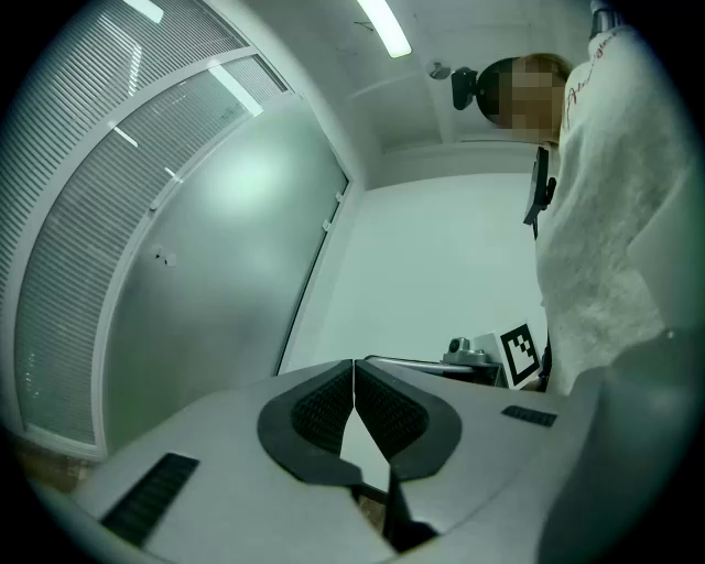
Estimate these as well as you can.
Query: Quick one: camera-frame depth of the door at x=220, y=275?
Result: 60.4cm
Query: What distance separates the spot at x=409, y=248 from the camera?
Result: 109.0cm
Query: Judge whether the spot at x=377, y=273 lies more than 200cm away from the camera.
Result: nope
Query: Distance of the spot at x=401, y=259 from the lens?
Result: 108.5cm
